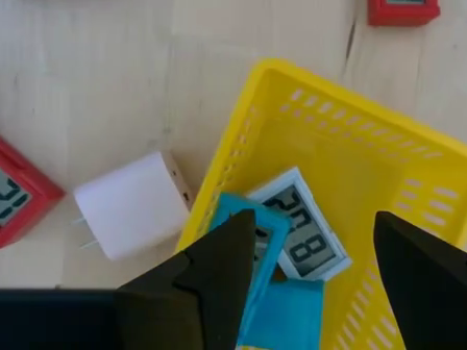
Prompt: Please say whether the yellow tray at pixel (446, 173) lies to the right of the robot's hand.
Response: yes

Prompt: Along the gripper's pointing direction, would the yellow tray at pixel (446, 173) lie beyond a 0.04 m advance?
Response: yes

